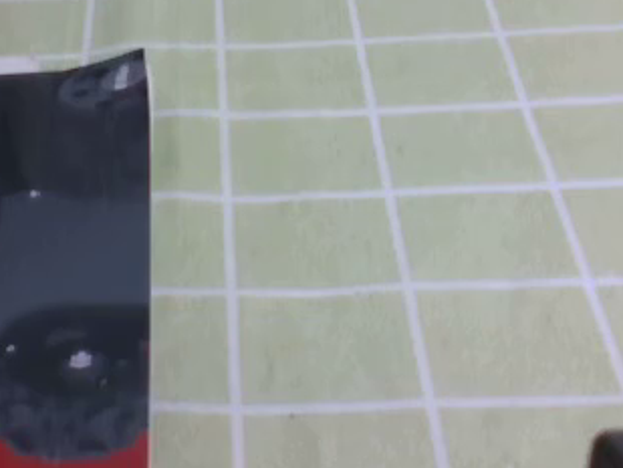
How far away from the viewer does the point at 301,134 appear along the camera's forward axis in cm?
38.3

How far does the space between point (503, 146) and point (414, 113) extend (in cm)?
3.0

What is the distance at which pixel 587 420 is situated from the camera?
31.1 centimetres

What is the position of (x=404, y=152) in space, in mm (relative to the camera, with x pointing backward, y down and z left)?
(-380, -25, -28)

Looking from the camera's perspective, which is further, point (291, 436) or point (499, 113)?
point (499, 113)

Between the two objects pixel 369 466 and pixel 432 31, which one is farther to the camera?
pixel 432 31

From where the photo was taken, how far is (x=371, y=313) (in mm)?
332

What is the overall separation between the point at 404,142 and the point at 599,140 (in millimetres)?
59

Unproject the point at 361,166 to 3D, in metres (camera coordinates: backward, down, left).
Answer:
(-0.373, -0.021, -0.015)

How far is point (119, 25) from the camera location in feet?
1.384

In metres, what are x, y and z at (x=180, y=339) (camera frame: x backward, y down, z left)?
(-0.321, 0.028, 0.035)

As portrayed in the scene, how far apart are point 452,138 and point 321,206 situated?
0.172ft

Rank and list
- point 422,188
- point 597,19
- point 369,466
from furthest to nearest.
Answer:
point 597,19 → point 422,188 → point 369,466

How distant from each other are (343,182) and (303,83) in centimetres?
4.9

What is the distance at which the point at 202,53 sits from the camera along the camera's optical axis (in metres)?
0.412

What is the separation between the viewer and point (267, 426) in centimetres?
30.4

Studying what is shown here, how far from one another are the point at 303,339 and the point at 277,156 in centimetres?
7.4

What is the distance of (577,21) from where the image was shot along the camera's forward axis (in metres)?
0.431

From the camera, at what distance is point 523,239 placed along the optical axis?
1.163 feet

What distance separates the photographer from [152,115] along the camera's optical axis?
0.387 m

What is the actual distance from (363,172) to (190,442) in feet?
0.364

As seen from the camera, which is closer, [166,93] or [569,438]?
[569,438]

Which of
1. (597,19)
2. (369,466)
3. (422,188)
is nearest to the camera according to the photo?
(369,466)
